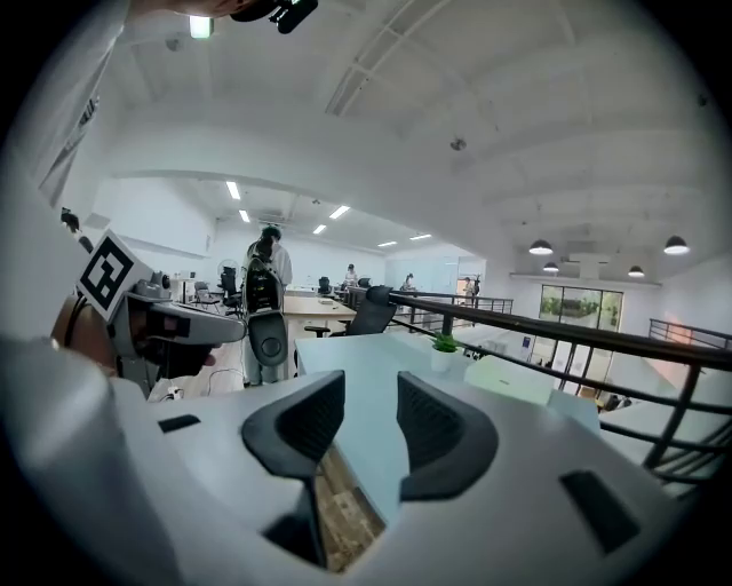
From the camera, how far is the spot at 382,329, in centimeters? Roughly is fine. roughly 131 centimeters
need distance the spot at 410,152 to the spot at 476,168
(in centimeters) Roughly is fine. roughly 146 centimeters
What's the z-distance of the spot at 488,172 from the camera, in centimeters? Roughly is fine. roughly 265 centimeters
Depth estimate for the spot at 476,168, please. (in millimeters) roughly 2695 millimeters
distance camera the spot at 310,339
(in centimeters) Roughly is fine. roughly 91 centimeters
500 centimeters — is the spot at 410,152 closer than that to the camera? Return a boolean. true
